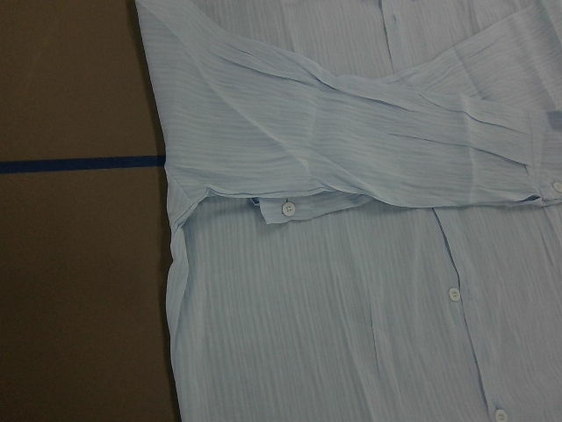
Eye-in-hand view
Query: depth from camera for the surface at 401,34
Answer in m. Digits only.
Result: 0.451
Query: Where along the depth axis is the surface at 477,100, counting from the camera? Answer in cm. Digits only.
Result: 45.1
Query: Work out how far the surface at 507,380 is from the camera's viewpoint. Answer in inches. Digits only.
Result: 14.6
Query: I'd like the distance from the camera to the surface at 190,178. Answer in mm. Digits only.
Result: 341
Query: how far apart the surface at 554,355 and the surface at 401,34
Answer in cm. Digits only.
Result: 36.3
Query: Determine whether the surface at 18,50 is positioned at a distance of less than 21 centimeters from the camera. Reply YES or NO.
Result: NO
